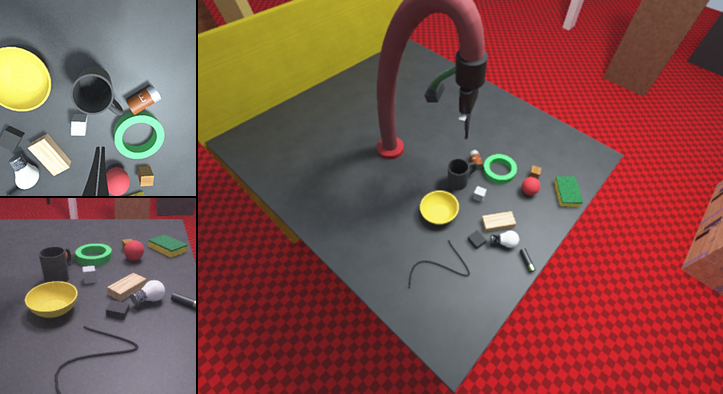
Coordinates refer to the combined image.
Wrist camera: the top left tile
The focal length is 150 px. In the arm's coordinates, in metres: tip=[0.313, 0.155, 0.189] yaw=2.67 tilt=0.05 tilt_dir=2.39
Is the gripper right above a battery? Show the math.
Battery: pixel (143, 99)
Where the gripper would land: (101, 88)
Offset right in the image ≈ 0.080 m
Offset up in the image ≈ -0.015 m
Image right, in the arm's axes = (cos(yaw), sin(yaw)) = (cos(2.67), sin(2.67)) = (-0.891, 0.454)
Image up, in the arm's axes = (-sin(yaw), cos(yaw)) = (-0.454, -0.891)
Move = offset right · image right + offset up · image up = 0.080 · (-0.891, 0.454) + (-0.015) · (-0.454, -0.891) = (-0.064, 0.050) m
Goal = tip + move = (0.313, 0.155) + (-0.064, 0.050) = (0.249, 0.205) m
Distance to move = √((-0.064)² + 0.050²) = 0.081 m
Lined up (within 0.02 m)? 0.081 ≥ 0.02, so no
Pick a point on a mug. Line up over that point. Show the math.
Mug: pixel (94, 92)
Where the gripper would land: (101, 88)
Offset right in the image ≈ -0.013 m
Offset up in the image ≈ -0.007 m
Image right, in the arm's axes = (cos(yaw), sin(yaw)) = (cos(2.67), sin(2.67)) = (-0.891, 0.454)
Image up, in the arm's axes = (-sin(yaw), cos(yaw)) = (-0.454, -0.891)
Move = offset right · image right + offset up · image up = -0.013 · (-0.891, 0.454) + (-0.007) · (-0.454, -0.891) = (0.015, 0.000) m
Goal = tip + move = (0.313, 0.155) + (0.015, 0.000) = (0.328, 0.155) m
Distance to move = √(0.015² + 0.000²) = 0.015 m
Lined up to begin with (within 0.02 m)? 0.015 < 0.02, so yes
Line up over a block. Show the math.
Block: pixel (79, 124)
Where the gripper would land: (101, 88)
Offset right in the image ≈ -0.045 m
Offset up in the image ≈ -0.061 m
Image right, in the arm's axes = (cos(yaw), sin(yaw)) = (cos(2.67), sin(2.67)) = (-0.891, 0.454)
Image up, in the arm's axes = (-sin(yaw), cos(yaw)) = (-0.454, -0.891)
Move = offset right · image right + offset up · image up = -0.045 · (-0.891, 0.454) + (-0.061) · (-0.454, -0.891) = (0.068, 0.034) m
Goal = tip + move = (0.313, 0.155) + (0.068, 0.034) = (0.381, 0.189) m
Distance to move = √(0.068² + 0.034²) = 0.076 m
Lined up to begin with (within 0.02 m)? 0.076 ≥ 0.02, so no
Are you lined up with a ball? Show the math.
Ball: pixel (117, 181)
Where the gripper would land: (101, 88)
Offset right in the image ≈ 0.027 m
Offset up in the image ≈ -0.194 m
Image right, in the arm's axes = (cos(yaw), sin(yaw)) = (cos(2.67), sin(2.67)) = (-0.891, 0.454)
Image up, in the arm's axes = (-sin(yaw), cos(yaw)) = (-0.454, -0.891)
Move = offset right · image right + offset up · image up = 0.027 · (-0.891, 0.454) + (-0.194) · (-0.454, -0.891) = (0.064, 0.185) m
Goal = tip + move = (0.313, 0.155) + (0.064, 0.185) = (0.377, 0.340) m
Distance to move = √(0.064² + 0.185²) = 0.196 m
Lined up (within 0.02 m)? 0.196 ≥ 0.02, so no
